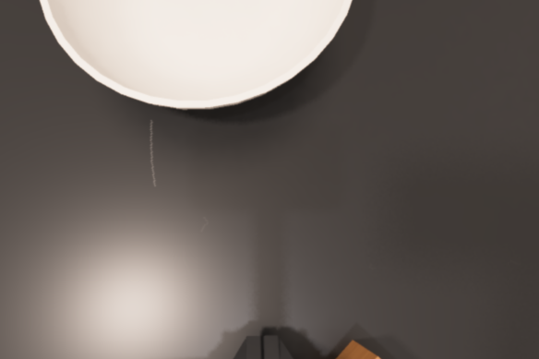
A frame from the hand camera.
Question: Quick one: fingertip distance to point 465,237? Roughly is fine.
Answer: Roughly 11 cm

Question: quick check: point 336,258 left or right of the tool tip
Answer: Right

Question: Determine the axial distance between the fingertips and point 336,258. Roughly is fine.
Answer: Roughly 3 cm

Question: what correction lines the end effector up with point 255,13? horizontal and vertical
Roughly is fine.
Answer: Left 0 cm, then up 14 cm

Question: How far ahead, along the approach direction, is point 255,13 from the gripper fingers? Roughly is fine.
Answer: Roughly 10 cm

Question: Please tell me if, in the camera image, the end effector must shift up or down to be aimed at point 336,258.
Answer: Up

